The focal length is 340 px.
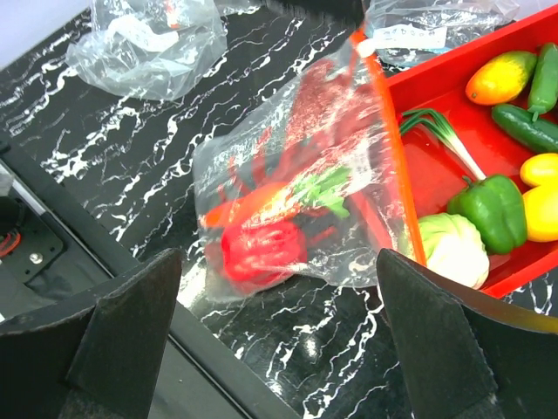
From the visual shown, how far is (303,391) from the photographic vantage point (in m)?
0.393

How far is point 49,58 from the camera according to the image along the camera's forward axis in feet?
1.923

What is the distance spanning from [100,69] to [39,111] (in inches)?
4.88

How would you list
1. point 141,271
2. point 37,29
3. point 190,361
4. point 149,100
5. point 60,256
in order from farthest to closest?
point 37,29 → point 149,100 → point 60,256 → point 190,361 → point 141,271

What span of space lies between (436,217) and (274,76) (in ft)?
1.120

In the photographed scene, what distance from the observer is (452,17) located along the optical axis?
0.479 m

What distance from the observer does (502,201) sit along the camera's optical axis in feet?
1.269

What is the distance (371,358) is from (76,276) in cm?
39.1

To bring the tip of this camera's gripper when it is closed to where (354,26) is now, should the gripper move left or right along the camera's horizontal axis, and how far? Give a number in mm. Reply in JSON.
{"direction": "right", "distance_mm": 52}

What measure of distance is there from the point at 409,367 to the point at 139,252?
417 millimetres

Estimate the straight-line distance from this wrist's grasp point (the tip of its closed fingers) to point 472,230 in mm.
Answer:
301

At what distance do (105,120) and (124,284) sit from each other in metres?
0.521

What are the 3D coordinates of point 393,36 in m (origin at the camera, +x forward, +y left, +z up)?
(0.514, -0.169, 0.269)

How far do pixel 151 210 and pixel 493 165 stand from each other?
0.487 m

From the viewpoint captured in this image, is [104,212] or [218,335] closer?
[218,335]

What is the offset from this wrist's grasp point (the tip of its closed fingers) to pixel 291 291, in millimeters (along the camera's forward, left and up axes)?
(284, -13, -80)

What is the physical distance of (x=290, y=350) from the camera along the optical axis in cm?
40.9

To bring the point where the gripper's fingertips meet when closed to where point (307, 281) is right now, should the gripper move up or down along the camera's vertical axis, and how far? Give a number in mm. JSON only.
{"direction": "down", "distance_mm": 68}

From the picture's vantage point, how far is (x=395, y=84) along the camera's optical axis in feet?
1.467

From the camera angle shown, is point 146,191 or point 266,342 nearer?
point 266,342

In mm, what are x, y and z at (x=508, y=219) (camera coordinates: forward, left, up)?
(386, -259, -7)

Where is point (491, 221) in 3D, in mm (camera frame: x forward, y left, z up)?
(384, -237, -9)

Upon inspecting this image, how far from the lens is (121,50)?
0.542 m

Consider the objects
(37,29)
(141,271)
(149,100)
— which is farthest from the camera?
(37,29)

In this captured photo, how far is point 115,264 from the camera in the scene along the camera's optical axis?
0.455 metres

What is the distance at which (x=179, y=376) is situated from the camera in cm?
40.1
